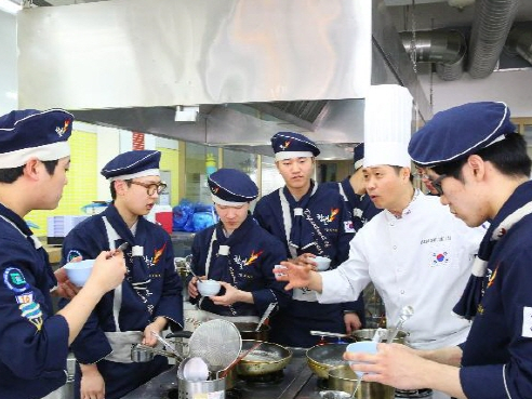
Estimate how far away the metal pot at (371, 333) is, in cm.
208.0
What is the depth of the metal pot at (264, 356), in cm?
193.8
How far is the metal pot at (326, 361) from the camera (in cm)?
198.5
